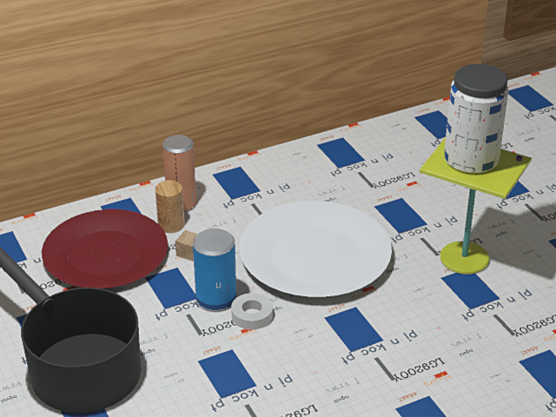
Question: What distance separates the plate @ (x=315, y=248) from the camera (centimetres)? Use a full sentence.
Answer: From the lens, the plate @ (x=315, y=248) is about 202cm away.

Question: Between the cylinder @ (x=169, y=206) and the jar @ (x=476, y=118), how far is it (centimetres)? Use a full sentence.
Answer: Between the jar @ (x=476, y=118) and the cylinder @ (x=169, y=206), the distance is 55cm.

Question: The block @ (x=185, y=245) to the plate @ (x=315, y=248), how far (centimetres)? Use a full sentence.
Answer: The real-world distance between the block @ (x=185, y=245) and the plate @ (x=315, y=248) is approximately 22cm.

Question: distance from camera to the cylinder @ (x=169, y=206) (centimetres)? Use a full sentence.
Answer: The distance from the camera to the cylinder @ (x=169, y=206) is 202cm.

